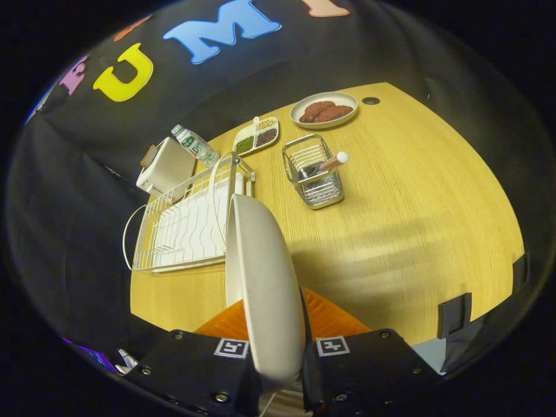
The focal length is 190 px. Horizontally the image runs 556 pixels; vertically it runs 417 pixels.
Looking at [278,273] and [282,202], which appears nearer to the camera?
[278,273]

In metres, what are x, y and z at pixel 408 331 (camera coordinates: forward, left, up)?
(0.145, -0.166, -0.178)

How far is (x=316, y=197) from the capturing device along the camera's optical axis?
308mm

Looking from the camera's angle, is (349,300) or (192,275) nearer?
(349,300)

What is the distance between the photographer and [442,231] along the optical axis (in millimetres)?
194

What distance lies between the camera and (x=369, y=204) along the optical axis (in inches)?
11.03

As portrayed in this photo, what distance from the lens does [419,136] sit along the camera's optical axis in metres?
0.292

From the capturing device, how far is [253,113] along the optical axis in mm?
659

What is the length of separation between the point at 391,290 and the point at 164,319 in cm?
51.9

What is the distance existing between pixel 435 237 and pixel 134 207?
3.954 ft

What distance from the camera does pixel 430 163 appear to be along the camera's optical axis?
0.255 metres

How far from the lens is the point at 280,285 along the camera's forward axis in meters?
0.083

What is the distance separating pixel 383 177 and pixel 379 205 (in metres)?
0.066

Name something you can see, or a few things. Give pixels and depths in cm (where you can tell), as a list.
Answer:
- small wire basket [313,171]
- small bottle [195,145]: 49.4 cm
- white wire dish rack [186,223]
- wooden table [401,231]: 23.0 cm
- white plate [262,278]: 8.2 cm
- white toaster [166,167]: 49.1 cm

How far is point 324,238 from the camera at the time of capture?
0.938 feet

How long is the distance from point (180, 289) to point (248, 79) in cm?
77.3

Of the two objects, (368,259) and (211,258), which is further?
(211,258)

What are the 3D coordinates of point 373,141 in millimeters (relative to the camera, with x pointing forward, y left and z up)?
(343, -201, 167)
